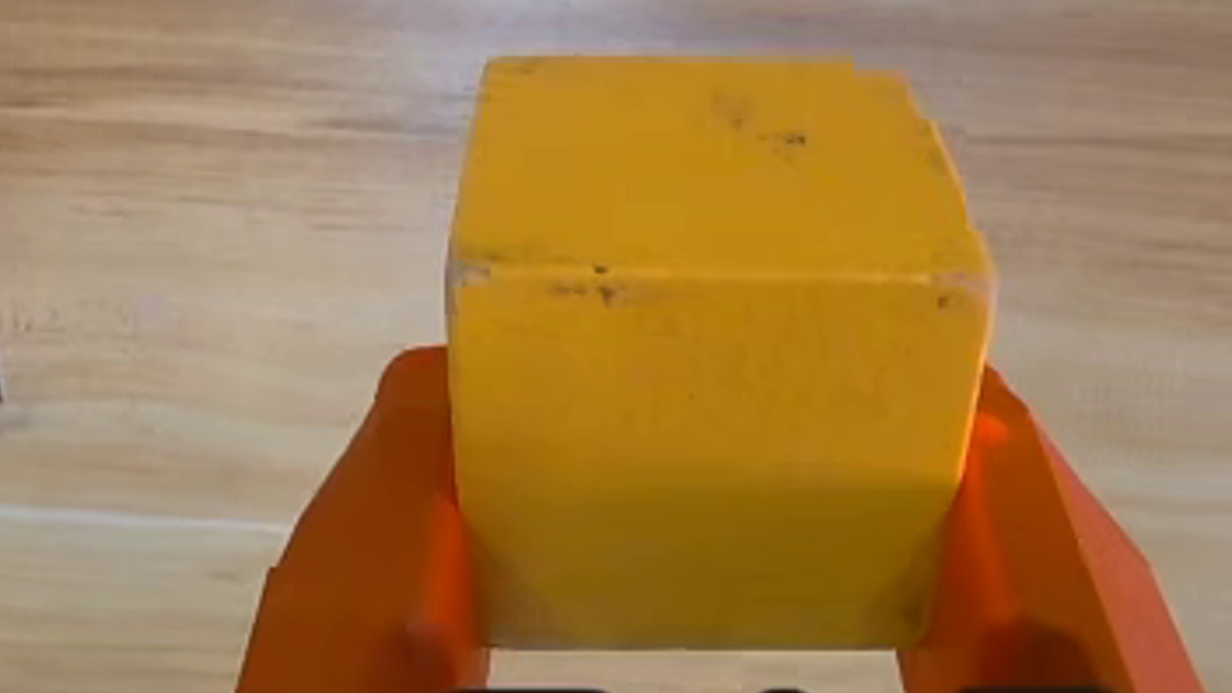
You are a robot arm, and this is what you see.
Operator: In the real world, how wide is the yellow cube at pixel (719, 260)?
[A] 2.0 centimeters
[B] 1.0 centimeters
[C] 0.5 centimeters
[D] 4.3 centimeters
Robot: [D]
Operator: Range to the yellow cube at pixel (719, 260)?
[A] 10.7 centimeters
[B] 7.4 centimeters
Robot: [A]
